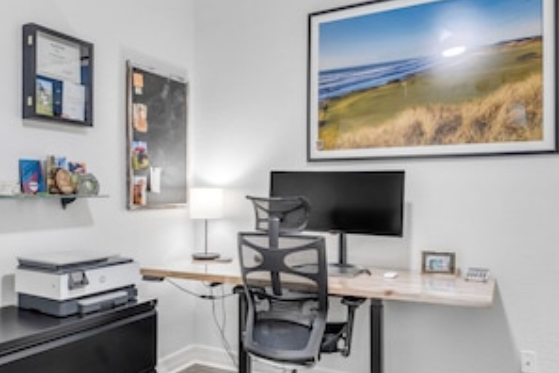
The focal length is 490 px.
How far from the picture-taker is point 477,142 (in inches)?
108

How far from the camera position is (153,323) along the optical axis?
7.86ft

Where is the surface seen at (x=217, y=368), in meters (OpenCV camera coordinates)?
(-0.45, 1.26, 3.43)

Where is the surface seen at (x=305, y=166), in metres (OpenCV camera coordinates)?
(0.16, -0.13, 3.23)

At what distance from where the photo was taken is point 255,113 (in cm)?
338

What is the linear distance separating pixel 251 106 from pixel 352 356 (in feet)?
5.72

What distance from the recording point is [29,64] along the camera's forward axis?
7.57ft

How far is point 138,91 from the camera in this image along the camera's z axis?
303 centimetres

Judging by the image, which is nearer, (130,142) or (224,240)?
(130,142)

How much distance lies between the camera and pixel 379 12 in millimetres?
2966

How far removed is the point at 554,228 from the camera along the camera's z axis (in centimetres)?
257

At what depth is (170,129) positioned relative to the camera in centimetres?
331

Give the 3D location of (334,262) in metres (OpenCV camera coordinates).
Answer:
(0.32, 0.46, 3.03)

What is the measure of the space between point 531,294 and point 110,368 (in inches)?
82.5

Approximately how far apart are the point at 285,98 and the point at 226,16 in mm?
781

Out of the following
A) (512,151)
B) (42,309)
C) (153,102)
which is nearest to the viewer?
(42,309)

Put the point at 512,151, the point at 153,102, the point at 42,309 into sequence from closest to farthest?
the point at 42,309, the point at 512,151, the point at 153,102

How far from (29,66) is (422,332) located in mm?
2517

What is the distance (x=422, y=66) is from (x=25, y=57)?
2.11 meters

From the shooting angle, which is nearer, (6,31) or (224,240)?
(6,31)

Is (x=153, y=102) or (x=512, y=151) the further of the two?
(x=153, y=102)

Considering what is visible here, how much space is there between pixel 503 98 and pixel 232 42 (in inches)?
70.5

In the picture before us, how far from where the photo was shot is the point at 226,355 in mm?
3410
